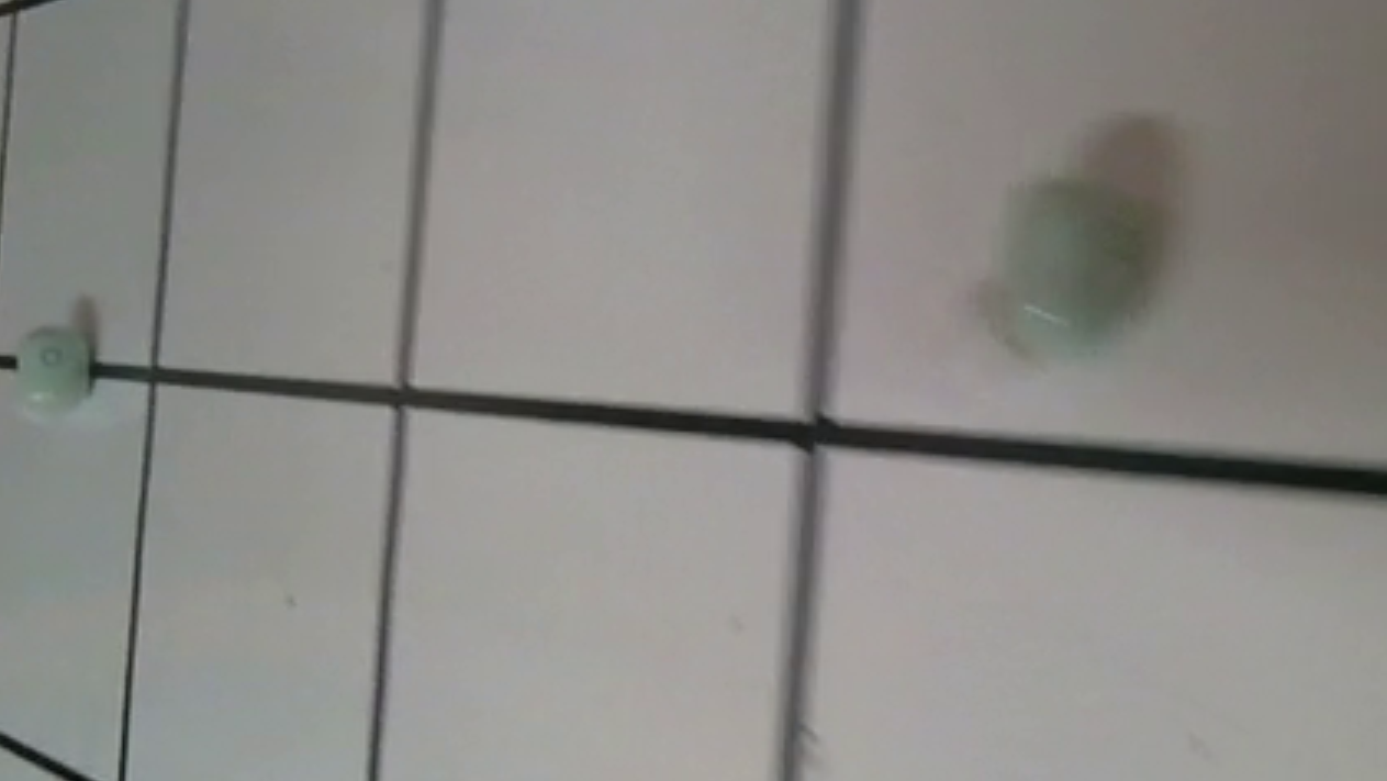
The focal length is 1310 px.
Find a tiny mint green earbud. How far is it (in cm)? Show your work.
Pixel: (57, 350)
Endpoints: (54, 327), (54, 413)
Size in the image = 413 - 327 = 86 px
Real size ≈ 2.1 cm
Depth = focal length × real size / size in the image = 1310 × 2.1 / 86 = 32.0 cm
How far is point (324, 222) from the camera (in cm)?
26.3
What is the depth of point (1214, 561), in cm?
14.9
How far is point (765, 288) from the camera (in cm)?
19.2
